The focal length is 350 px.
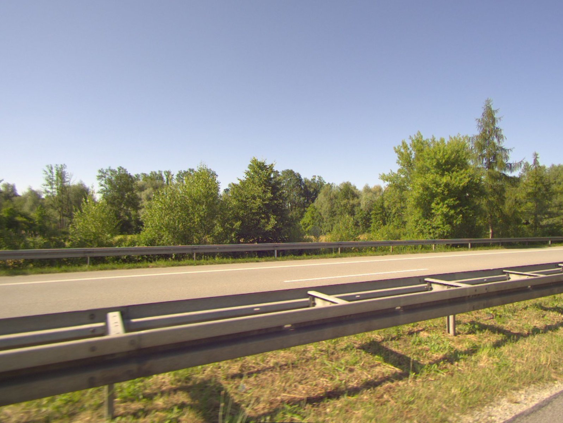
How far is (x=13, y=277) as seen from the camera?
10007 millimetres

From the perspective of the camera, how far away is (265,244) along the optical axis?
16693 millimetres

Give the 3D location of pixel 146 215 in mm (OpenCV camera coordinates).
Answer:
(-6142, 156, 15808)

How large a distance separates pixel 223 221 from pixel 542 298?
13884 mm

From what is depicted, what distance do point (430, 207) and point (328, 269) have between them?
56.9ft

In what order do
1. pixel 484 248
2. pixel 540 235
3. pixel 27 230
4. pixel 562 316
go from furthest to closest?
1. pixel 540 235
2. pixel 484 248
3. pixel 27 230
4. pixel 562 316

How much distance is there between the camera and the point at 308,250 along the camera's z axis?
20.9m

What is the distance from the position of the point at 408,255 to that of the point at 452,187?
36.5 ft

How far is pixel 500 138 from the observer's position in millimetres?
31945

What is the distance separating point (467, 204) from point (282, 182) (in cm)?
1491

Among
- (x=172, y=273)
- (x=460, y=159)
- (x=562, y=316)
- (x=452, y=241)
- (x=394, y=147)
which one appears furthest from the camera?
(x=394, y=147)

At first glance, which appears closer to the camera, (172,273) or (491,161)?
(172,273)

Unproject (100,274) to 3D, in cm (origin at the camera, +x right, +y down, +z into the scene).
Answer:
(-551, 185, 1056)

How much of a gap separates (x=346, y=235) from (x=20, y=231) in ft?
57.2

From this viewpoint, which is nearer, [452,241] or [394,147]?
[452,241]

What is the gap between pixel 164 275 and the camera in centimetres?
1023

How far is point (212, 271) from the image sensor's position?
36.9 ft

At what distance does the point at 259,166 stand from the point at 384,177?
45.1m

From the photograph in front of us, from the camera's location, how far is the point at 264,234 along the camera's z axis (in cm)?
2041

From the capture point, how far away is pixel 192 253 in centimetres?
1498

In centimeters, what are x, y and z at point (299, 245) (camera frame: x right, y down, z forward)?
(94, 167, 1768)

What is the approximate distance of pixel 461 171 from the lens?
24.7 meters

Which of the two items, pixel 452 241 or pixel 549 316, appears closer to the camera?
pixel 549 316
